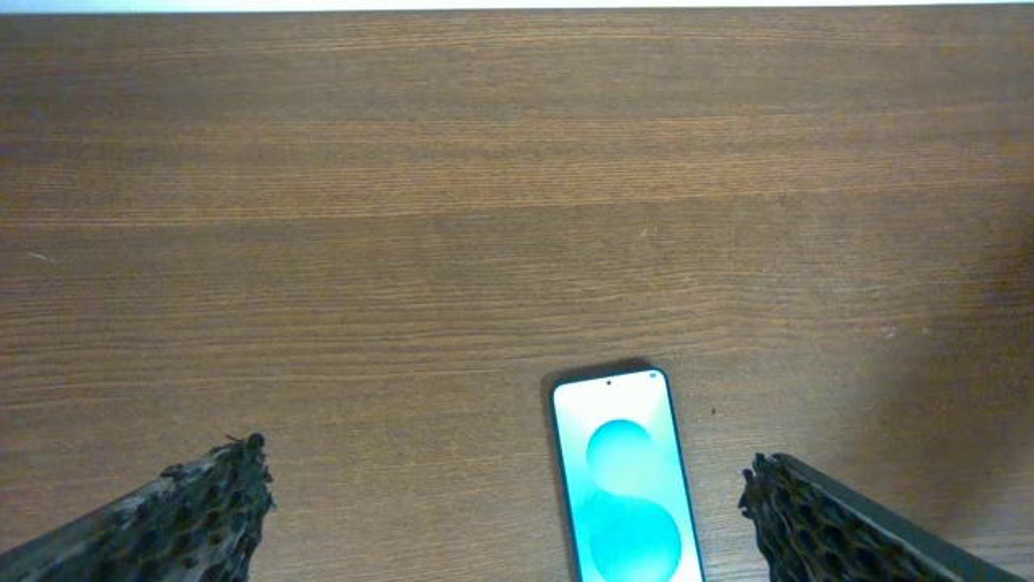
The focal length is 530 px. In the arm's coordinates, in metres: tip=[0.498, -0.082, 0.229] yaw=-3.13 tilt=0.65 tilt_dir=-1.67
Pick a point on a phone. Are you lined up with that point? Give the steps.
Phone: at (630, 510)
Spot straight below the gripper: (485, 418)
Offset right in the image ≈ 0.089 m
Offset up in the image ≈ -0.054 m
Image right, in the arm's axes = (cos(yaw), sin(yaw)) = (cos(-3.13), sin(-3.13)) = (-1.000, -0.012)
Image up, in the arm's axes = (-sin(yaw), cos(yaw)) = (0.012, -1.000)
Move = offset right × image right + offset up × image up = 0.089 × (-1.000, -0.012) + (-0.054) × (0.012, -1.000) = (-0.090, 0.053) m
New position = tip + move = (0.498, -0.082) + (-0.090, 0.053) = (0.408, -0.029) m
Length of the move = √((-0.090)² + 0.053²) = 0.104 m
Lined up (within 0.02 m)? 0.104 ≥ 0.02, so no
